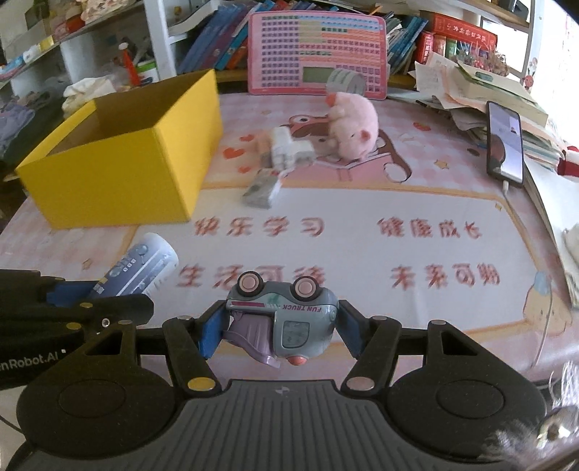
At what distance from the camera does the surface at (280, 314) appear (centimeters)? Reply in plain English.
From where the picture was taken, the surface at (280, 314) is about 11.8 centimeters away.

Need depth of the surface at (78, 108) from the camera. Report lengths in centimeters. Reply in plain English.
From the lens, the surface at (78, 108) is about 43.8 centimeters away.

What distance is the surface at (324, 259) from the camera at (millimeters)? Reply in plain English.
From the lens, the surface at (324, 259) is about 251 millimeters away.

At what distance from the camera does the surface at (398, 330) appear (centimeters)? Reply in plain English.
The distance between the lens and the surface at (398, 330) is 8.3 centimeters.

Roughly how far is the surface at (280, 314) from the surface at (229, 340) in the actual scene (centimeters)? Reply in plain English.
The vector from the surface at (280, 314) to the surface at (229, 340) has a length of 2.9 centimeters.

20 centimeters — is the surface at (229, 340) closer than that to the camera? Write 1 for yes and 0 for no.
1

